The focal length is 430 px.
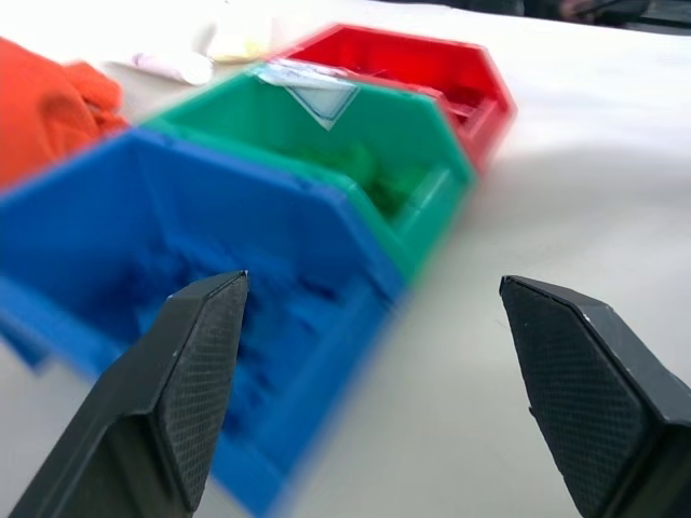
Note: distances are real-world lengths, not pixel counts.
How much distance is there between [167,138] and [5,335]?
0.413 feet

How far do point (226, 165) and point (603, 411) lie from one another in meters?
0.20

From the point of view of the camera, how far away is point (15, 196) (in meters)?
0.19

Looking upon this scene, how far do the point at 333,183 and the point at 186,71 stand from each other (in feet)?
1.33

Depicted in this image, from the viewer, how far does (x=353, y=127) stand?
312 mm

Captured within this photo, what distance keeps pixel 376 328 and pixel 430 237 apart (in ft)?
0.25

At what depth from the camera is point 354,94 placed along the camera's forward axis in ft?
0.97

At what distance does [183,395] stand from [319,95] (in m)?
0.29

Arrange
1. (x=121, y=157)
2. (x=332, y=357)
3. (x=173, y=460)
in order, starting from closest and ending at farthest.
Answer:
(x=173, y=460)
(x=332, y=357)
(x=121, y=157)

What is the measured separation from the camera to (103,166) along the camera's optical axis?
0.727 feet

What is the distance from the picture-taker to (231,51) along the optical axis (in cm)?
55.9

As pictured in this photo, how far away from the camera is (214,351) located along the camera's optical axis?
76 millimetres

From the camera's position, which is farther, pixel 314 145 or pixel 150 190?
pixel 314 145

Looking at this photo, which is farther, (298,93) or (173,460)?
(298,93)

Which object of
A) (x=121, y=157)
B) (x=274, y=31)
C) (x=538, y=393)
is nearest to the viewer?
(x=538, y=393)

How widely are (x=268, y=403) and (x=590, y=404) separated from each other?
0.11 metres

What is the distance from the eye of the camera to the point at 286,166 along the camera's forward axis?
0.687 ft

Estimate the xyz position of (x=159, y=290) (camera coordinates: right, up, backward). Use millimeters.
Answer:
(-107, -18, -243)

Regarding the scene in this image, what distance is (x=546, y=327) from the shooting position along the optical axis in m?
0.08

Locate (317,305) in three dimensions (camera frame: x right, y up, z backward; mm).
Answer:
(-14, -23, -217)

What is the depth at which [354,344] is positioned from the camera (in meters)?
0.19

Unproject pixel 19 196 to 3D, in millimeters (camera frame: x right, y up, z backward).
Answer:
(-151, 30, -194)

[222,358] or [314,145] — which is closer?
[222,358]
